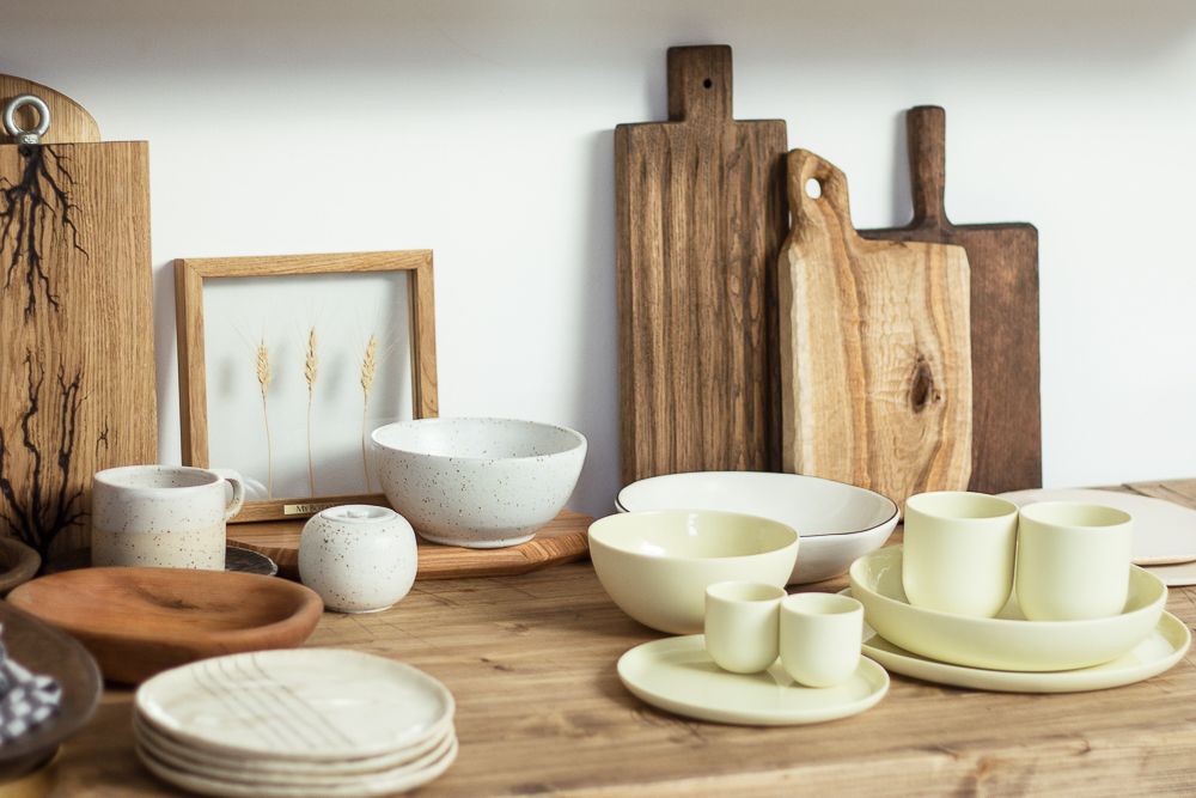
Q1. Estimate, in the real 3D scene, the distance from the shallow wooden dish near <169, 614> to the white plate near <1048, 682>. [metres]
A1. I get 0.680 m.

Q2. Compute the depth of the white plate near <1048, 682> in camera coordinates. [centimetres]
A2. The camera is 140.8 cm from the white plate near <1048, 682>.

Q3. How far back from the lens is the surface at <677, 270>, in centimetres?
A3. It's about 185.6 cm away.

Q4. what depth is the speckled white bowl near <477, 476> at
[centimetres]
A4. I'd estimate 164.5 cm.

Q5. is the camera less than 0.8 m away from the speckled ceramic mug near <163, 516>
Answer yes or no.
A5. no

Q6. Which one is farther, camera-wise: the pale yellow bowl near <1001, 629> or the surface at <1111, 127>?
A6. The surface at <1111, 127> is further.

